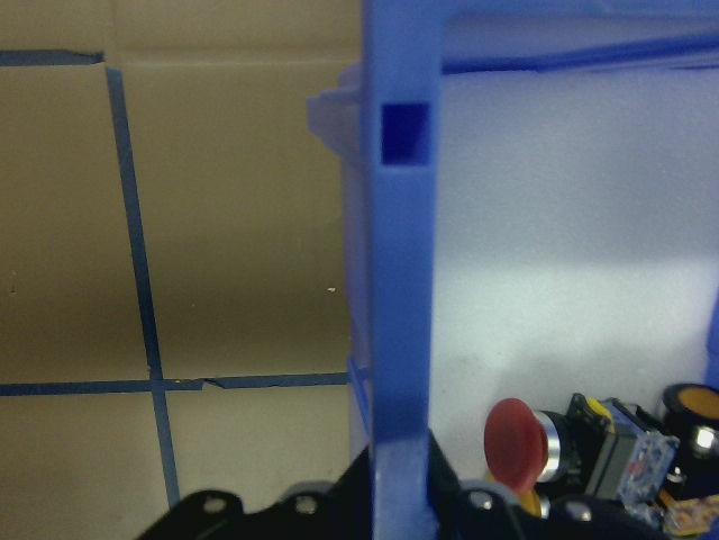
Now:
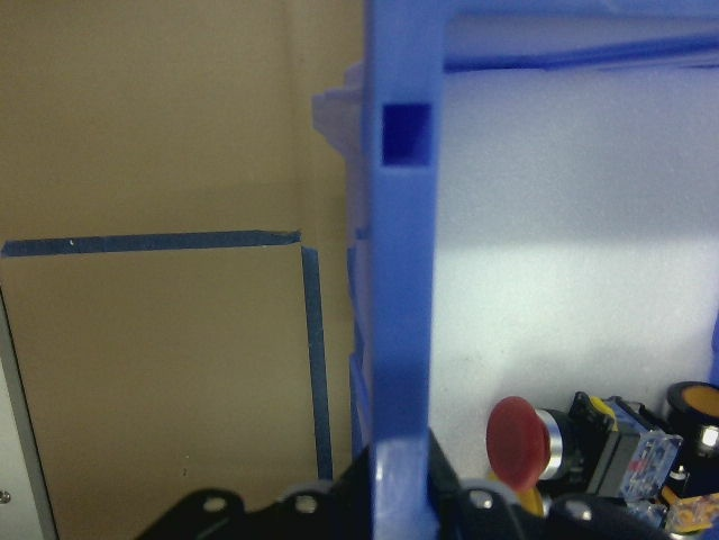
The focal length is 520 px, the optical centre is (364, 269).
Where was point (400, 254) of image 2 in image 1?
moved
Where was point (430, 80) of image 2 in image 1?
moved
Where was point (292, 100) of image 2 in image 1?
out of view
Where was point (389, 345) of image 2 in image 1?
moved
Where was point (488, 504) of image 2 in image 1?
on the gripper
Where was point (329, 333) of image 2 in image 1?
[138, 154]
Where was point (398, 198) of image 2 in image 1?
moved
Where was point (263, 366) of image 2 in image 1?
[78, 185]
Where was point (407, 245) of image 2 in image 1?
moved
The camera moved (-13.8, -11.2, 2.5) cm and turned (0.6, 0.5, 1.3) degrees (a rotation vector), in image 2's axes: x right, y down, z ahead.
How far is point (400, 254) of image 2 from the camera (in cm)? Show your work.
In image 1: it moved, so can't triangulate
Depth ≈ 9.2 cm
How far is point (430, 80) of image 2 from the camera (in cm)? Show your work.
In image 1: it moved, so can't triangulate
Depth ≈ 8.5 cm
